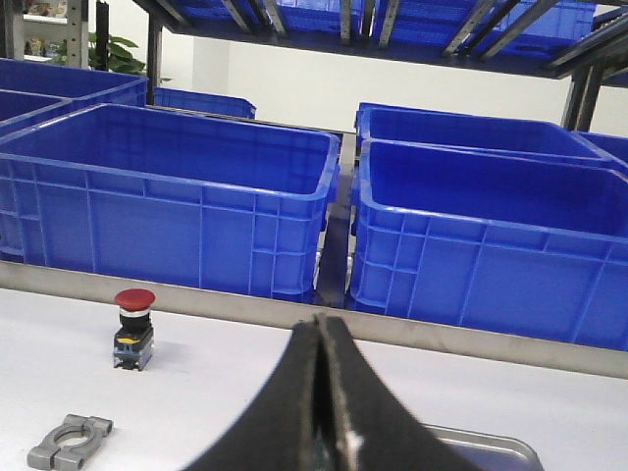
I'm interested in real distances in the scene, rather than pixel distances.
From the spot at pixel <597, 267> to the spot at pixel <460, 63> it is 192.6 cm.
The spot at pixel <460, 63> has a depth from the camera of 226.0 cm.
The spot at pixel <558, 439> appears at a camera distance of 47.1 cm.
